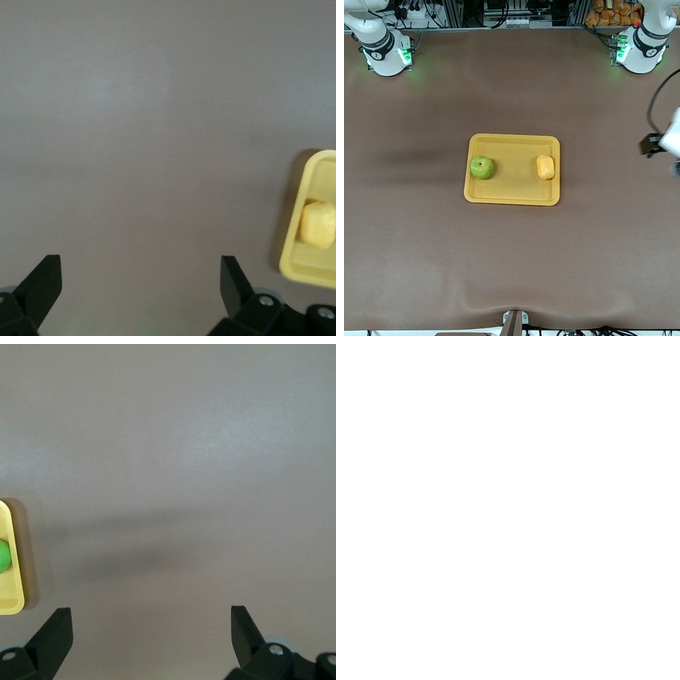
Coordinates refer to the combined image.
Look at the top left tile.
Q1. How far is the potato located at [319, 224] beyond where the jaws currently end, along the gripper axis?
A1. The potato located at [319, 224] is 304 millimeters ahead.

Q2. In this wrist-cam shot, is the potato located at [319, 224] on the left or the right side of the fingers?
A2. The answer is right.

